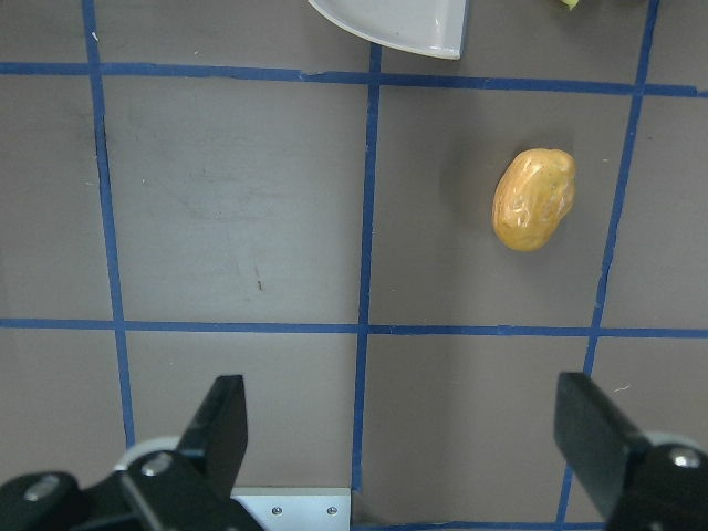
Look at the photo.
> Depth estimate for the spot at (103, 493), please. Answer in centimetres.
Approximately 9.7 centimetres
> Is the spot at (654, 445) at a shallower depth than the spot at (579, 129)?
Yes
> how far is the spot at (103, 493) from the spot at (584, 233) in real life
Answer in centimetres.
Approximately 48.4 centimetres
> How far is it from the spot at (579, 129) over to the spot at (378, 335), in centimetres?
Approximately 26.9 centimetres
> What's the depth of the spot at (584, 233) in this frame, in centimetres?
Approximately 49.8 centimetres
